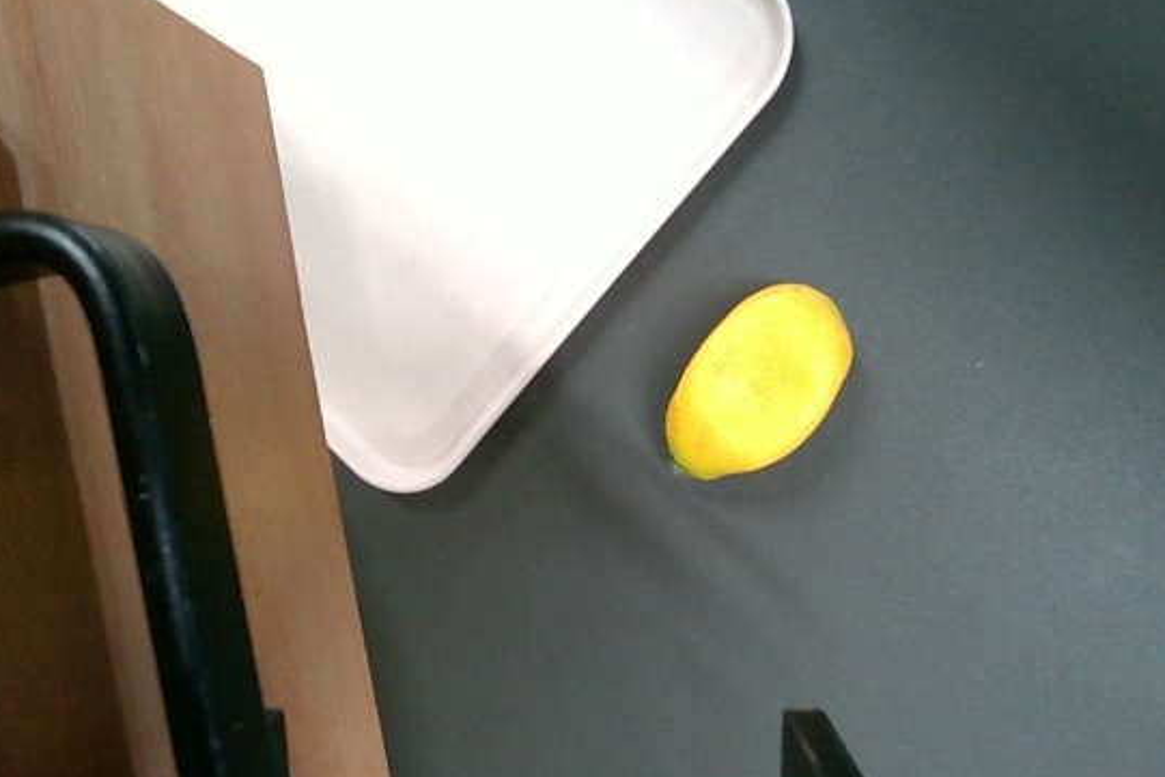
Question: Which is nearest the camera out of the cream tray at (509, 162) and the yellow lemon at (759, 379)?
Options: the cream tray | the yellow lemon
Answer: the yellow lemon

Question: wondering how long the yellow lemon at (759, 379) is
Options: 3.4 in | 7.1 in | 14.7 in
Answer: 3.4 in

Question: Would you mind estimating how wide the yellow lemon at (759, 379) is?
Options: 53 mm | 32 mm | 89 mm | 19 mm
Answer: 53 mm

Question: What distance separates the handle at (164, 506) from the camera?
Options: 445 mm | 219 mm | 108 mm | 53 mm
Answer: 108 mm

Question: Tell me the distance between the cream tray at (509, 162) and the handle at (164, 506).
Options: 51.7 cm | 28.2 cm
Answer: 28.2 cm

